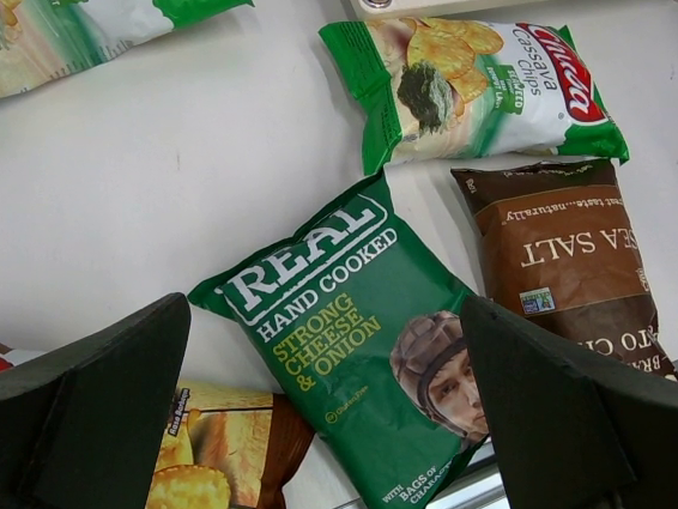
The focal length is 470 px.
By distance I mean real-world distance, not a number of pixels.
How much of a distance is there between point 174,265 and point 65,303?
88mm

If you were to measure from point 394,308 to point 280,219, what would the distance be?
0.141 meters

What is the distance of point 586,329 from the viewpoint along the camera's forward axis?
1.205 ft

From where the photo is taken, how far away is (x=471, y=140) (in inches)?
16.32

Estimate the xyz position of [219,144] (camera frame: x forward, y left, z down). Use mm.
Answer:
(435, 112, -103)

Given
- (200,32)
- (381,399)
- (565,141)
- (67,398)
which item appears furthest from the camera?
(200,32)

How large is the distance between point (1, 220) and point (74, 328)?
112 millimetres

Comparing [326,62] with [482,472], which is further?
[326,62]

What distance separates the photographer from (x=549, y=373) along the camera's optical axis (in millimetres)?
93

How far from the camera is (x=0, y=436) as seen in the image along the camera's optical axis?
0.064m

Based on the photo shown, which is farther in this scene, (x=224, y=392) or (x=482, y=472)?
(x=482, y=472)

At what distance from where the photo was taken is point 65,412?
0.080 m

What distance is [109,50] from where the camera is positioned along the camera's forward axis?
0.427 metres

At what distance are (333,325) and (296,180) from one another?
6.36 inches

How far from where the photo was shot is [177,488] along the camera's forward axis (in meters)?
0.281

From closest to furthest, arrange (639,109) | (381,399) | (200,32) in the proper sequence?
1. (381,399)
2. (200,32)
3. (639,109)

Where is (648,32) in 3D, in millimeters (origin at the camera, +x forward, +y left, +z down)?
(588, -395, -283)

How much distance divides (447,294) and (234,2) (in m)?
0.328

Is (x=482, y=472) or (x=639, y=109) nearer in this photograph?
(x=482, y=472)

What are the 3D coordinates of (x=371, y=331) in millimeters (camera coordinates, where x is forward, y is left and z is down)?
(340, -24, 55)

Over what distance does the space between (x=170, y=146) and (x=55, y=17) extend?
0.134 meters

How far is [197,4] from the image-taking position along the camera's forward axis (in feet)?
1.368

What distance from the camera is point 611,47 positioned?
0.568 m
